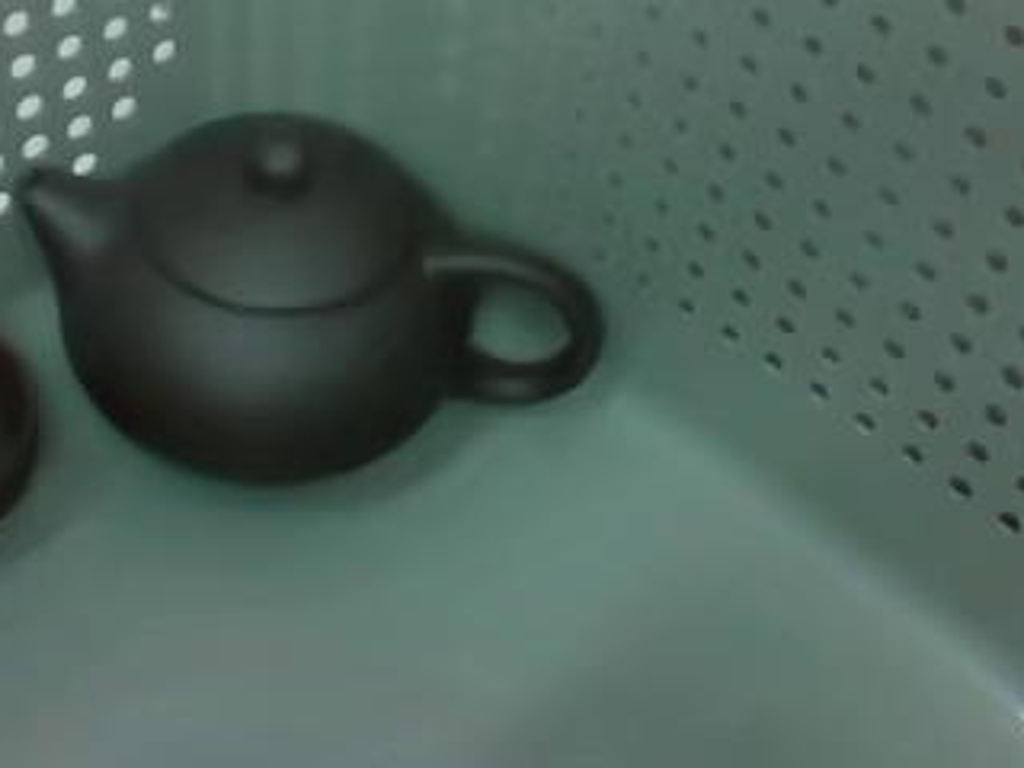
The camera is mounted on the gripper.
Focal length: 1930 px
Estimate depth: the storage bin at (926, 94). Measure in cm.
30.9cm
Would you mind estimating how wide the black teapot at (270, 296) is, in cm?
8.5cm
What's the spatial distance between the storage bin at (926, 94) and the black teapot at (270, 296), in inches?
4.8in
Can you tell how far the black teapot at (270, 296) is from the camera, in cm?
36.0cm
